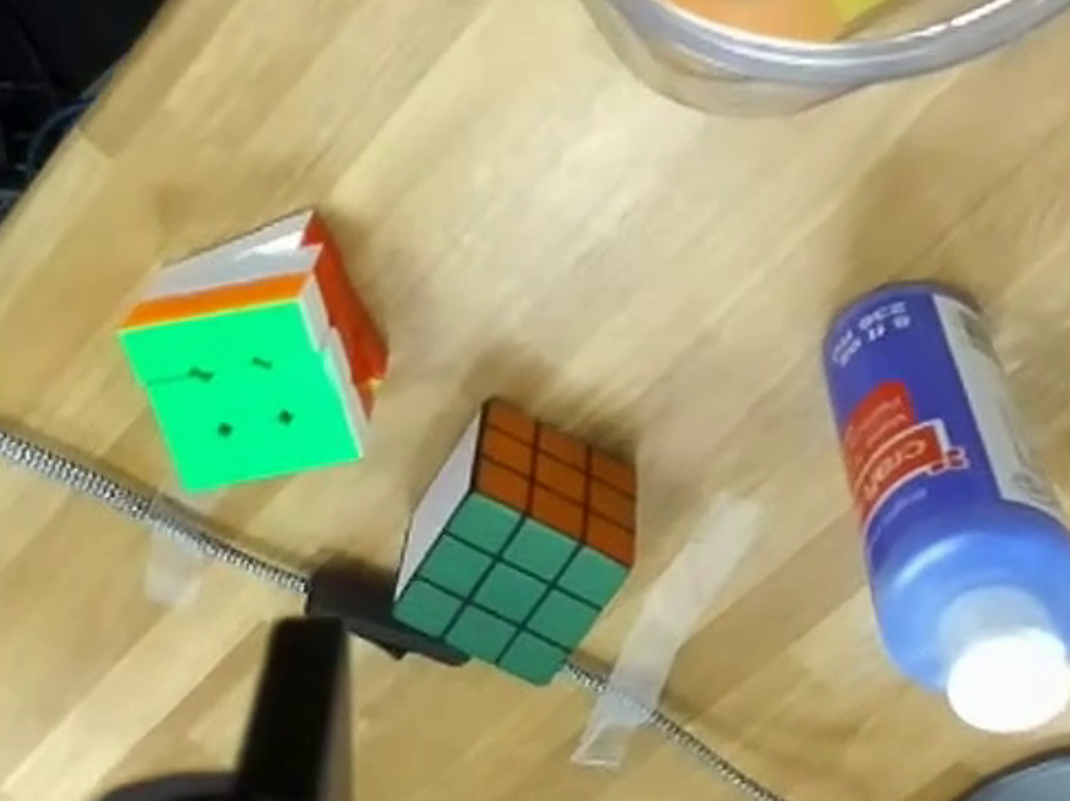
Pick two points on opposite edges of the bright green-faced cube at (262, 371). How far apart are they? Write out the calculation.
Real span ≈ 7.5 cm
Endpoints: (210, 246), (305, 471)
Span in pixels = sqrt((305 - 210)^2 + (471 - 246)^2) = 244 px
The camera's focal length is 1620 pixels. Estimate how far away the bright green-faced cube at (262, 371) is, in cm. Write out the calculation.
Distance from the camera = focal length * real span / span in pixels = 1620 * 7.5 / 244 = 49.8 cm
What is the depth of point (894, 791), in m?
0.586
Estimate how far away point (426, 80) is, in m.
0.464
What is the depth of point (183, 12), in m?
0.462
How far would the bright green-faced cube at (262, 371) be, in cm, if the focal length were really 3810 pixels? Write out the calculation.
Distance from the camera = focal length * real span / span in pixels = 3810 * 7.5 / 244 = 117.1 cm
